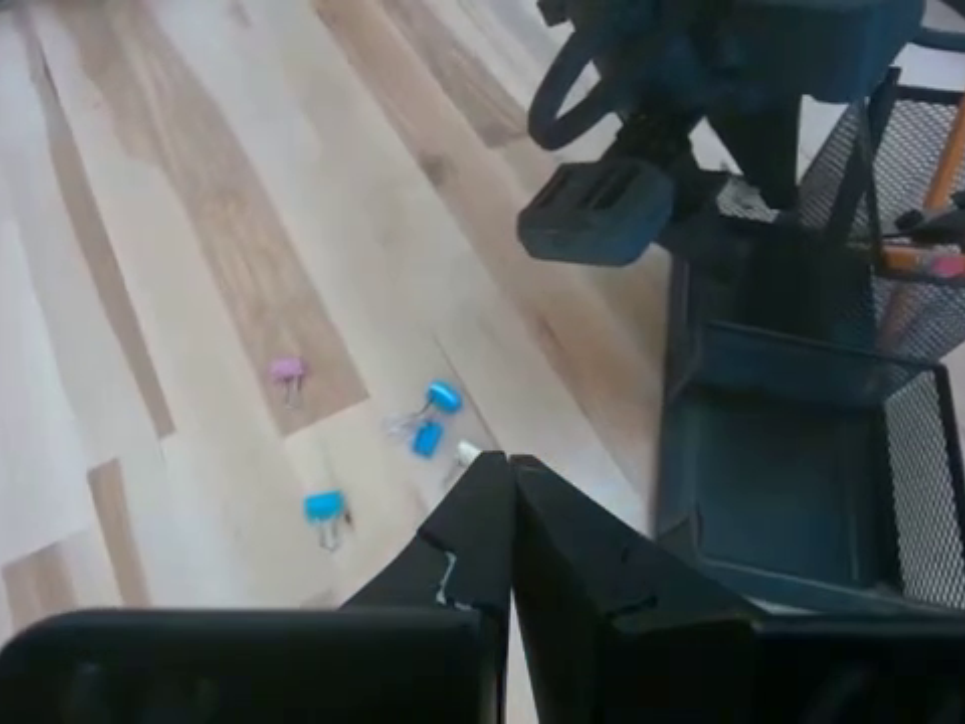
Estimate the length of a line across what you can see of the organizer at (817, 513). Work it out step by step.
Physical span ~ 12.6 cm
Edges: (663, 459), (963, 480)
Span in pixels = sqrt((963 - 663)**2 + (480 - 459)**2) = 301 px
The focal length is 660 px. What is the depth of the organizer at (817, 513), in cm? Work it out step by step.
Depth = focal length * physical span / span in pixels = 660 * 12.6 / 301 = 27.6 cm
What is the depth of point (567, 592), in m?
0.070
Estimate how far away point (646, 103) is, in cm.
24.7
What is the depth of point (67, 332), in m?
0.335
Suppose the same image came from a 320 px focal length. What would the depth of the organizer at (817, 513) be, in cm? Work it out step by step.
Depth = focal length * physical span / span in pixels = 320 * 12.6 / 301 = 13.4 cm
